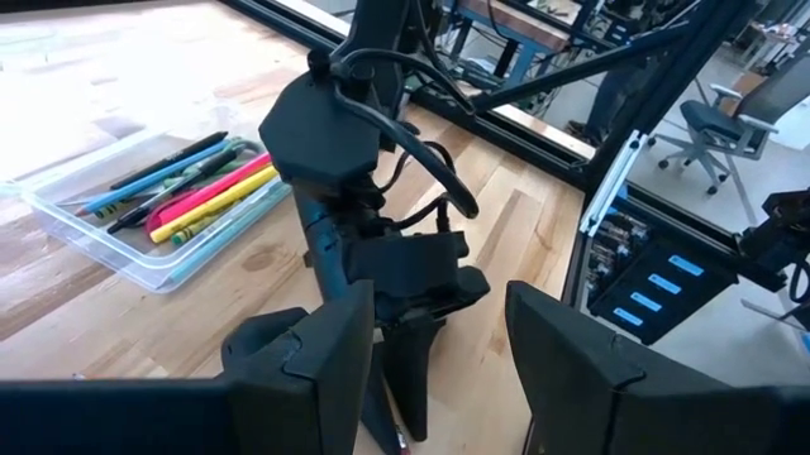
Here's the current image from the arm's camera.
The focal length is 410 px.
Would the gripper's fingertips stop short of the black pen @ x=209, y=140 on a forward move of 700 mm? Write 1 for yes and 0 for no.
0
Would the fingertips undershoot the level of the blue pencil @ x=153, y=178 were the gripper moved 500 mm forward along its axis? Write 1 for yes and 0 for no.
0
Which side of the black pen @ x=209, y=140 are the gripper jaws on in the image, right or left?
Right.
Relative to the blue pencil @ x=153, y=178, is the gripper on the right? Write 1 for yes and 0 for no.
1
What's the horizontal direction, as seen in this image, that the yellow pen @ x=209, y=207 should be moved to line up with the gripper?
Right.
